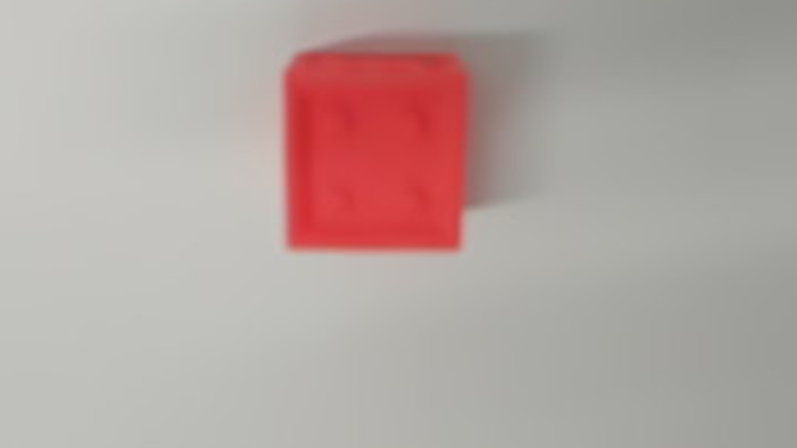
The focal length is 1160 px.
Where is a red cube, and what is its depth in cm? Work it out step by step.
Position in the image: (377, 122)
Opposite edges: (285, 150), (465, 150)
Size in the image = 465 − 285 = 180 px
True size ≈ 5.3 cm
Depth = focal length × true size ÷ size in the image = 1160 × 5.3 ÷ 180 = 34.2 cm
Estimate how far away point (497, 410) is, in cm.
42.1
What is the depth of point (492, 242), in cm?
40.3
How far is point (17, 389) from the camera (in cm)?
42.2
